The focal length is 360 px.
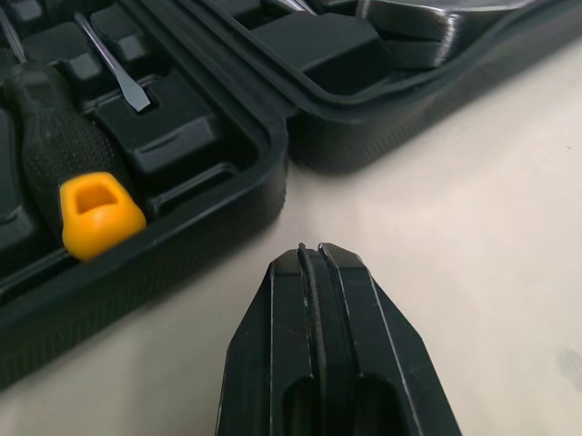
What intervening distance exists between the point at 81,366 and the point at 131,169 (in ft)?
0.180

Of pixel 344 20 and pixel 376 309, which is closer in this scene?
pixel 376 309

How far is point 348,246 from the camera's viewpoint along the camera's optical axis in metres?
0.106

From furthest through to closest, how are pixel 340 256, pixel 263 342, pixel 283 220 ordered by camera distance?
pixel 283 220 > pixel 340 256 > pixel 263 342

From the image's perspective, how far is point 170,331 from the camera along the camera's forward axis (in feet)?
0.305

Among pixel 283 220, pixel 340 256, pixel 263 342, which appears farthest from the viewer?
pixel 283 220

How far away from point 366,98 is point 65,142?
0.283 feet

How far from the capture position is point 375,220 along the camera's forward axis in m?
0.110

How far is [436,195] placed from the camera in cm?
11.2

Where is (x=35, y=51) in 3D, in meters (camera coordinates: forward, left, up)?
(0.145, 0.103, 0.069)

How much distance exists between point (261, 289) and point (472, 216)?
7.2 centimetres

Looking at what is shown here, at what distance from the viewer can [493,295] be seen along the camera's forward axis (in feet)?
0.312

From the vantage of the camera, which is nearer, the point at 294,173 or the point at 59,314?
the point at 59,314

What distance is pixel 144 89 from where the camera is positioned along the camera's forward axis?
0.126m

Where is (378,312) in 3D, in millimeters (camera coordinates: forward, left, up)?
(65, -16, -17)

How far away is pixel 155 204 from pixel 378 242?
0.067 m

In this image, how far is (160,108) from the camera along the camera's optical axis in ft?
0.383

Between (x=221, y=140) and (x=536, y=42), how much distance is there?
11.5 cm

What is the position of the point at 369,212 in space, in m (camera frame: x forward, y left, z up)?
(0.111, -0.025, 0.003)

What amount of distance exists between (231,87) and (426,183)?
6.8cm

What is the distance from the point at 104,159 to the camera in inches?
3.94

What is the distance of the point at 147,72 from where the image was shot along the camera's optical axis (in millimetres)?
138
